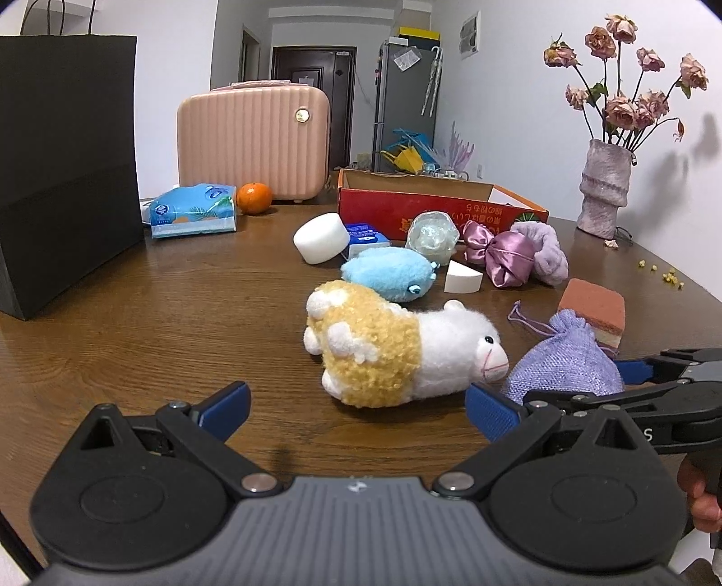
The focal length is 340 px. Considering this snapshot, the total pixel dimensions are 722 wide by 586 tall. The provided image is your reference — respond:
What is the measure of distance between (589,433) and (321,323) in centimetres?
16.6

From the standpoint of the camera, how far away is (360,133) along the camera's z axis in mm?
4437

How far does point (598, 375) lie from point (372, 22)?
5.105 m

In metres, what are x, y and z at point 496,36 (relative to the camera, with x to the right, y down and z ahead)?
(0.821, -1.588, 1.424)

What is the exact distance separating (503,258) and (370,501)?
1.163 ft

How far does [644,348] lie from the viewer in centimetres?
26.4

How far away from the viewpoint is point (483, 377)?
193 mm

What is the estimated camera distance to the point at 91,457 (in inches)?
2.07

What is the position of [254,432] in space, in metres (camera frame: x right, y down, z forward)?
(-0.060, 0.075, 0.176)

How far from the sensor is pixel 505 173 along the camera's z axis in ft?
5.226

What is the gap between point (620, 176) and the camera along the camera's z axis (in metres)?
0.582

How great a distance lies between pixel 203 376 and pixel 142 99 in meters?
3.152

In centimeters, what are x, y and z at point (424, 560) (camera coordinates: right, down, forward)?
(1.0, 3.9, 3.9)

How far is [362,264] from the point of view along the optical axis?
316 mm

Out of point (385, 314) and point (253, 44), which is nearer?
point (385, 314)

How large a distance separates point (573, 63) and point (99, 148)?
81.6 cm

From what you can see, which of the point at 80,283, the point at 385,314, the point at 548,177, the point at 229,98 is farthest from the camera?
the point at 548,177

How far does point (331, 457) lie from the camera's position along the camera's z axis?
167 millimetres

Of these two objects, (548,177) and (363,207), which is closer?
(363,207)

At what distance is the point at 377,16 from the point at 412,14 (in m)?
0.919

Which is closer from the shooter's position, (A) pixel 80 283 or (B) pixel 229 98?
(A) pixel 80 283

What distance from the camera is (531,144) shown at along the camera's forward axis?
1.311 meters

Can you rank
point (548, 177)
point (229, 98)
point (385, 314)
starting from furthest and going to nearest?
point (548, 177)
point (229, 98)
point (385, 314)
